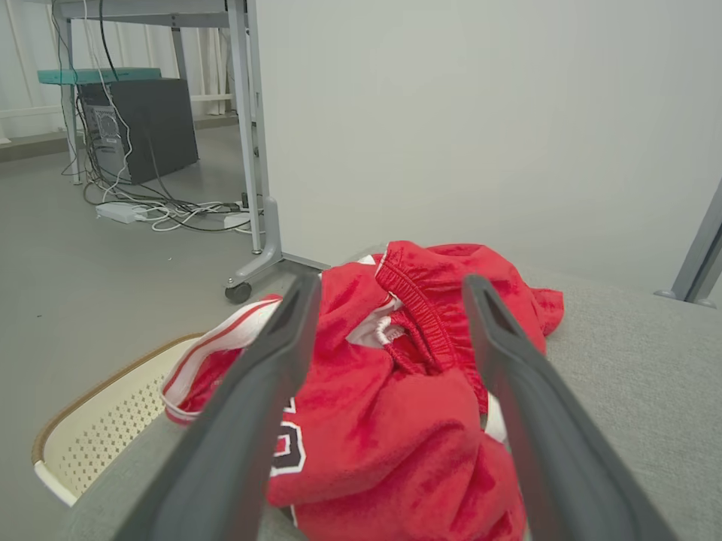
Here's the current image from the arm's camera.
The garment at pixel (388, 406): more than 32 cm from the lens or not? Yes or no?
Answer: no
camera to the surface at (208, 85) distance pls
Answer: The depth of the surface at (208, 85) is 334.7 cm.
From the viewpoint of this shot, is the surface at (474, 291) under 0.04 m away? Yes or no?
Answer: no
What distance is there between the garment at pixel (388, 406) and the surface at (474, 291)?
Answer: The vector from the garment at pixel (388, 406) to the surface at (474, 291) has a length of 11.9 cm.
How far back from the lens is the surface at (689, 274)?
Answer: From the lens, the surface at (689, 274) is about 61.8 cm away.
